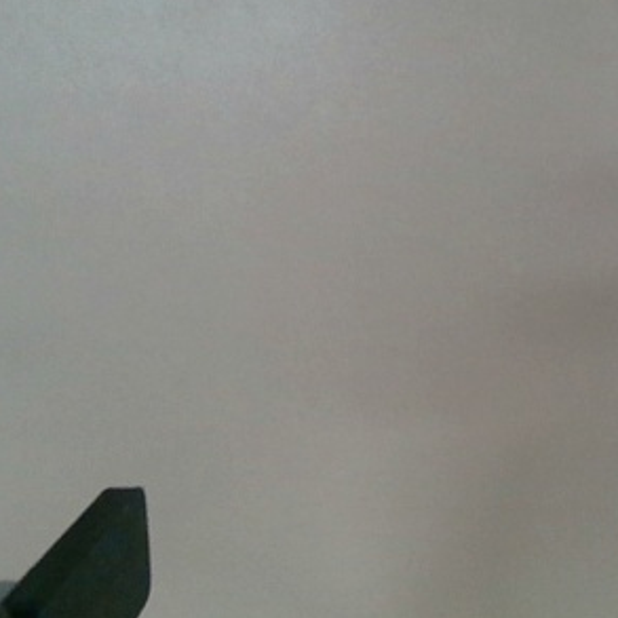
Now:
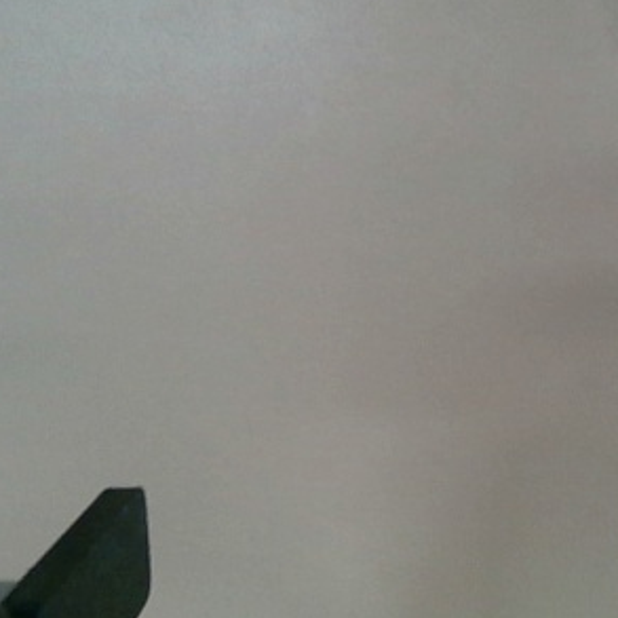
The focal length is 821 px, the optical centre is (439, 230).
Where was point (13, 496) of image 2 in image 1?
[18, 491]
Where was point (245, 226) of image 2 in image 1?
[256, 225]
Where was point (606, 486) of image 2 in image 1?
[609, 488]
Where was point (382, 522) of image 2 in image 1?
[387, 522]
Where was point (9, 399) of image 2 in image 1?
[16, 394]
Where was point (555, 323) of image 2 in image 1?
[564, 327]
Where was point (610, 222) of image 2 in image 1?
out of view
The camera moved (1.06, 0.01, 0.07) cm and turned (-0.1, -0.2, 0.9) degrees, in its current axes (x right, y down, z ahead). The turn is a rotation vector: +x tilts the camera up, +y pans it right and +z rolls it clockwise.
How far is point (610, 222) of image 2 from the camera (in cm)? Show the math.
Same point in image 1: out of view, so can't triangulate
Depth ≈ 60.9 cm
